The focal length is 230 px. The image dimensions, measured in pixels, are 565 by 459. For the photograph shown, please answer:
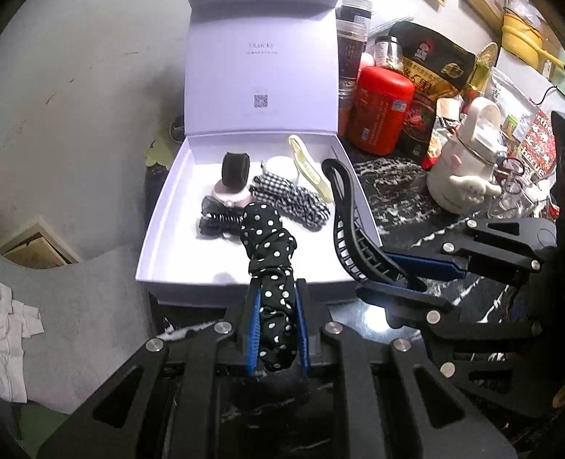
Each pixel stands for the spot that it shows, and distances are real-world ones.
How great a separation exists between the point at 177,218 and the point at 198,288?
122mm

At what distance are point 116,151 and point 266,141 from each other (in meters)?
0.356

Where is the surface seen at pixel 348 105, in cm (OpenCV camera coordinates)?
(11.3, -21.0, 32.8)

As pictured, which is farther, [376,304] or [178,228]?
[178,228]

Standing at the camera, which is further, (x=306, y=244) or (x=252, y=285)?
(x=306, y=244)

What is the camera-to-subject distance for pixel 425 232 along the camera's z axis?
279mm

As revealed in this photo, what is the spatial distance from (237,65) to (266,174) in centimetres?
16.9

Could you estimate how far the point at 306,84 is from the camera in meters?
0.267

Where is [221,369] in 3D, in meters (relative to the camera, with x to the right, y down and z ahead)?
(-0.021, 0.049, 0.065)

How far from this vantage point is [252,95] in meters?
0.268

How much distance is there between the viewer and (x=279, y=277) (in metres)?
0.110

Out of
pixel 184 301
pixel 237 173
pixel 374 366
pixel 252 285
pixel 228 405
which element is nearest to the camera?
pixel 374 366

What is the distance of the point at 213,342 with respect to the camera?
0.227 ft

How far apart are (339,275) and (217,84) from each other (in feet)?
0.966

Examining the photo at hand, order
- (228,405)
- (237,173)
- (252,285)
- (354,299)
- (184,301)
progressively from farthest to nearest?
(237,173) > (354,299) > (184,301) > (228,405) > (252,285)

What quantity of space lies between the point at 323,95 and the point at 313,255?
8.74 inches

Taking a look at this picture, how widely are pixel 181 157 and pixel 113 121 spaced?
251 millimetres

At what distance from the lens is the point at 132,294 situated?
0.476 metres

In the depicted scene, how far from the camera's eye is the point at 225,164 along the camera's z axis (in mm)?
238

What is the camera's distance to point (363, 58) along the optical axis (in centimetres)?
30.8

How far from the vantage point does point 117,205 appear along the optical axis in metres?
0.478

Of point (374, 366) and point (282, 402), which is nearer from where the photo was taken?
point (374, 366)

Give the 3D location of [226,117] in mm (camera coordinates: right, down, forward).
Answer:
(-77, -156, 277)
